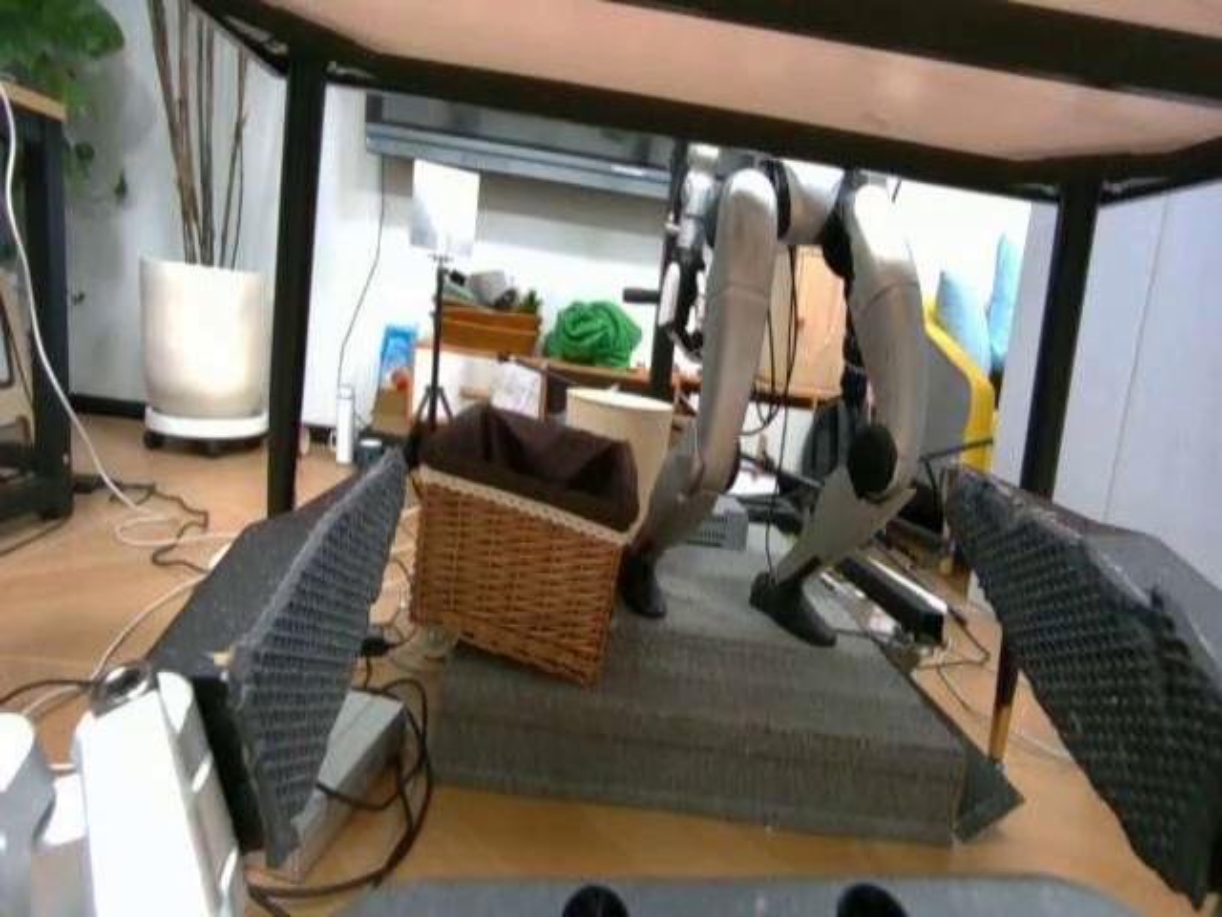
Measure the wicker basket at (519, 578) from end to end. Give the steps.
Actual size ≈ 29.5 cm
Edges: (416, 544), (612, 609)
Apparent size = sqrt((612 - 416)^2 + (609 - 544)^2) = 206 px
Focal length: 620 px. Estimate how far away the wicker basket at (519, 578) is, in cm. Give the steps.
Distance from the camera = focal length * actual size / apparent size = 620 * 29.5 / 206 = 88.8 cm
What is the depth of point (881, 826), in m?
0.883
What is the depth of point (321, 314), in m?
2.474
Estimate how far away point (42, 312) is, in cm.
141.5
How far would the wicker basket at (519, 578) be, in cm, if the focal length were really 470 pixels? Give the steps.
Distance from the camera = focal length * actual size / apparent size = 470 * 29.5 / 206 = 67.3 cm
